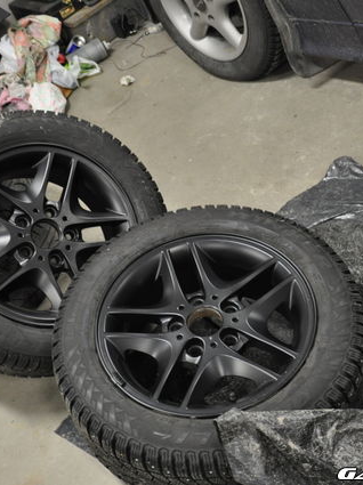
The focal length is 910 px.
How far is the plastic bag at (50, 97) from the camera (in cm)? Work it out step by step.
Edges: (27, 100), (67, 100)
Real size ≈ 15.0 cm
Apparent size = 67 − 27 = 40 px
Distance from the camera = focal length × real size / apparent size = 910 × 15.0 / 40 = 341.2 cm
